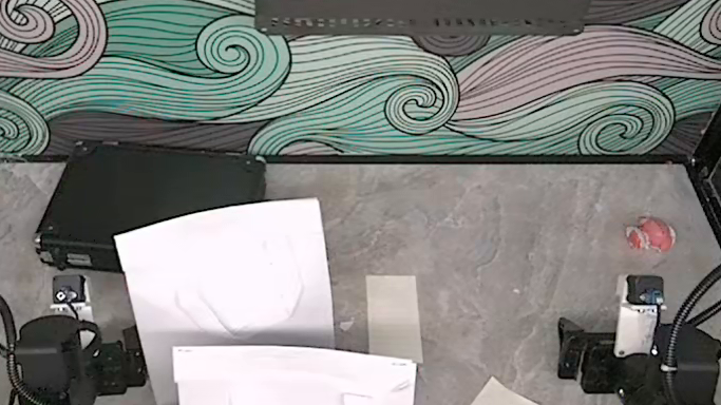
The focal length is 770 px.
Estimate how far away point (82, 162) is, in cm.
116.3
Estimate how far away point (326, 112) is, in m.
1.209
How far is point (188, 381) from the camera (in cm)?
73.6
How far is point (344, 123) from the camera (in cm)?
122.3
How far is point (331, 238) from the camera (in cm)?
113.6
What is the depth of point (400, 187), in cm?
120.3
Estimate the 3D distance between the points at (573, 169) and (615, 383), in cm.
48.6
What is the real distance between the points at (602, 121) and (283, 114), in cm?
51.3
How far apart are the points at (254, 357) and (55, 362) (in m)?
0.192
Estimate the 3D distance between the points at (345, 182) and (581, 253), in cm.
36.8
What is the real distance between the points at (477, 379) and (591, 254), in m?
0.282
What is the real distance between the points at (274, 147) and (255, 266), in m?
0.435
